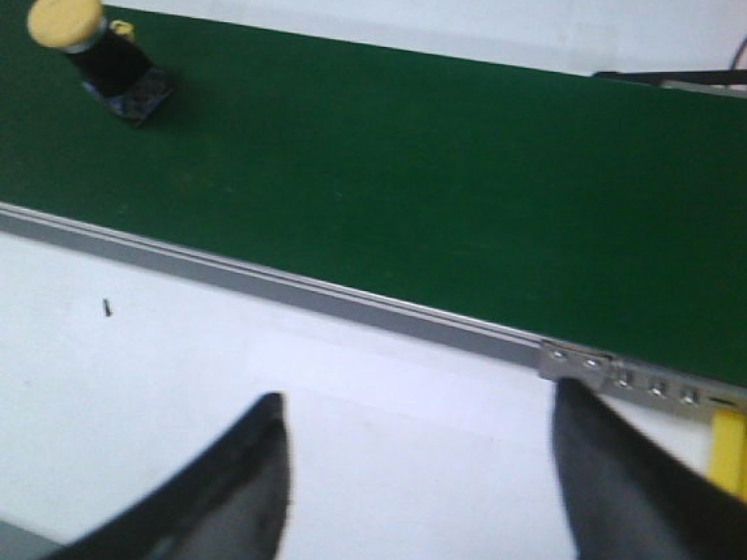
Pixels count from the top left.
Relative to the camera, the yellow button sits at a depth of 33.0 cm.
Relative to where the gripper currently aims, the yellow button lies 17.9 cm left and 7.3 cm up.
